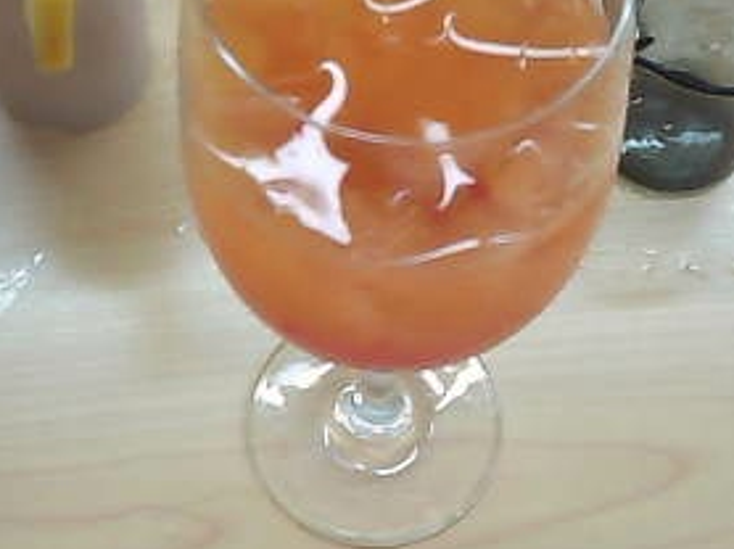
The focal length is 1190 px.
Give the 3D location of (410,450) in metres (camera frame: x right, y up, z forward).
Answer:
(0.013, -0.051, 0.344)

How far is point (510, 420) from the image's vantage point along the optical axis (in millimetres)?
351

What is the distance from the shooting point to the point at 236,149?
184 millimetres

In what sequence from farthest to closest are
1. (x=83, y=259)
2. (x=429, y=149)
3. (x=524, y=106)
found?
(x=83, y=259)
(x=524, y=106)
(x=429, y=149)

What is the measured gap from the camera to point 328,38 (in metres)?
0.195

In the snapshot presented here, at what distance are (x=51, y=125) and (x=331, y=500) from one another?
153 mm

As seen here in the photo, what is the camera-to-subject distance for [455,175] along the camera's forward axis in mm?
175

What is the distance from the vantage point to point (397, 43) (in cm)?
19.6

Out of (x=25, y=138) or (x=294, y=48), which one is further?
(x=25, y=138)

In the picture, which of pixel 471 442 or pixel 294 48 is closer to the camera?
pixel 294 48

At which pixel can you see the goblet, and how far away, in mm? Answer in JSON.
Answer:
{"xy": [397, 157], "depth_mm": 172}

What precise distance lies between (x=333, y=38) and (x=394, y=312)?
0.045 m

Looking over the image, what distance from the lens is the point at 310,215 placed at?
181mm

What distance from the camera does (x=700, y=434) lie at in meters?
0.350

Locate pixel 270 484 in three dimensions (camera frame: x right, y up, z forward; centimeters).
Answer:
(-2.7, -6.0, 33.9)

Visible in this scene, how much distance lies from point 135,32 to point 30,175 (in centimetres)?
5.8

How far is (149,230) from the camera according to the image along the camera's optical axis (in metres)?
0.376

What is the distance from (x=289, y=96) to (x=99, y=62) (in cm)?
18.4
